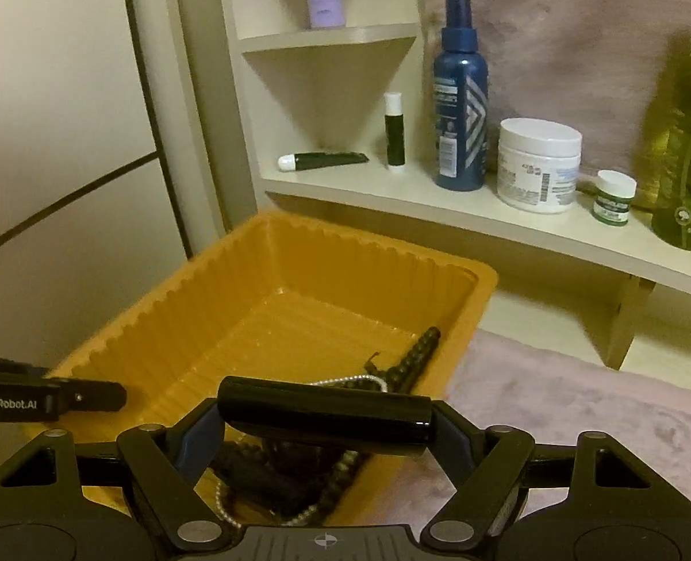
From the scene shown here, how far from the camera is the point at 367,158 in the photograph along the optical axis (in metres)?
0.388

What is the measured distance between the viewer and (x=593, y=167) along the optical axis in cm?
28.9

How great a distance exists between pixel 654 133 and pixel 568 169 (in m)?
0.086

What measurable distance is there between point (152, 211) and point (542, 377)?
0.491 m

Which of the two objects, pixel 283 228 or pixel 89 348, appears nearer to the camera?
pixel 89 348

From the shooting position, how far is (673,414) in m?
0.233

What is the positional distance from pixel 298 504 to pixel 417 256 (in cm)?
19.0

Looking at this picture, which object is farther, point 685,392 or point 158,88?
point 158,88

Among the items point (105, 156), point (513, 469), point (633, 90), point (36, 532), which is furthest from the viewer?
point (105, 156)

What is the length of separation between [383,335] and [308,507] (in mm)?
166

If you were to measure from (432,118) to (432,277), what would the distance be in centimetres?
14.6

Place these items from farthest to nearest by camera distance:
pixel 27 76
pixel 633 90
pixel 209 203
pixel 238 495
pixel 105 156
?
pixel 209 203, pixel 105 156, pixel 27 76, pixel 633 90, pixel 238 495

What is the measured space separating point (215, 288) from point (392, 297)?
13.8cm

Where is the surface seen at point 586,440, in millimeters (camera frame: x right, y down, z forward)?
(55, 35, 81)

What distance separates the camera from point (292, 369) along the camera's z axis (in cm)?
30.7

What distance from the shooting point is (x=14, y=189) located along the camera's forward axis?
35.2cm

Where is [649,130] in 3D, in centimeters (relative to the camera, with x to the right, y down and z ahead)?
(22.9, -11.5, 24.8)

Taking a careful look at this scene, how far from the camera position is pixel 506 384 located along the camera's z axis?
279 millimetres

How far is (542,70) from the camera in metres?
0.272

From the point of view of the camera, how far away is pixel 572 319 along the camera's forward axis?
0.335m

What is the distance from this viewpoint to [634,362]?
284mm

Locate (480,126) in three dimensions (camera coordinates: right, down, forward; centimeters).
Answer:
(9.9, -11.4, 29.1)

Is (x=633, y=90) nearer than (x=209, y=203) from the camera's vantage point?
Yes
